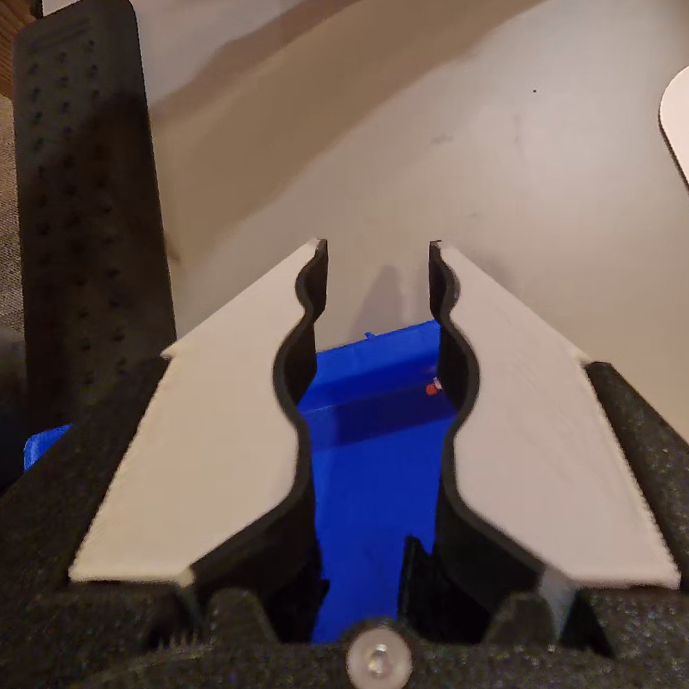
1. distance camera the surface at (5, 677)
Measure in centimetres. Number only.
5.8
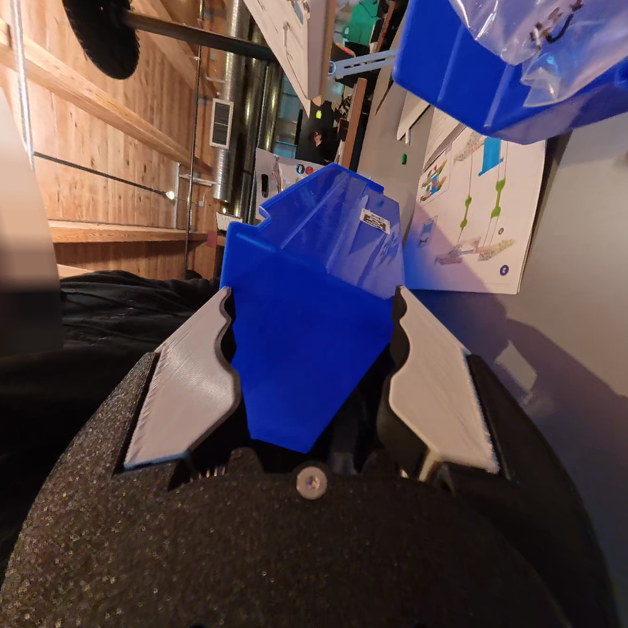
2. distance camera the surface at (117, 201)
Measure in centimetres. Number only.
336.3
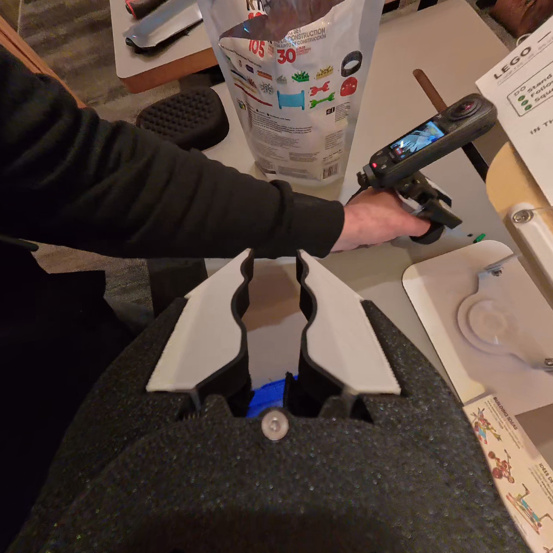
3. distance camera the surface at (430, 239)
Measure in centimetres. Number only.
31.7
